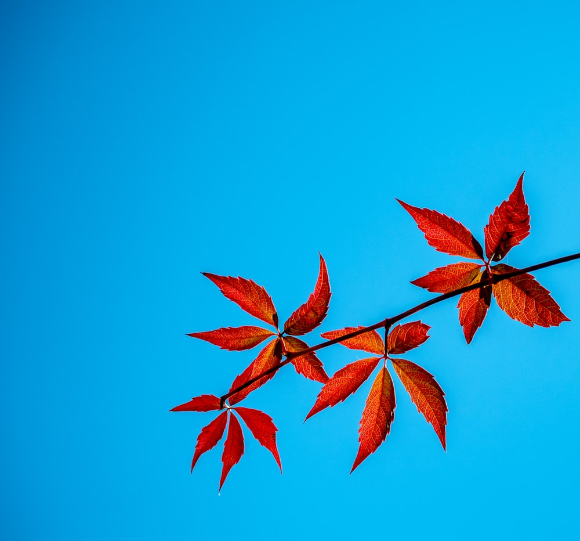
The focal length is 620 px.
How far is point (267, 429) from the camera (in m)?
0.337
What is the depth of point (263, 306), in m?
0.332
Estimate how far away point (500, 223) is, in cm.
30.3
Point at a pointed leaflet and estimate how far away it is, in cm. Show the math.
Position in the image: (376, 416)
Opposite edges: (351, 472), (387, 371)
Span in pixels = sqrt((387 - 351)**2 + (472 - 371)**2) = 107 px
Actual span ~ 5.6 cm
Distance from the camera = focal length * actual span / span in pixels = 620 * 5.6 / 107 = 32.4 cm
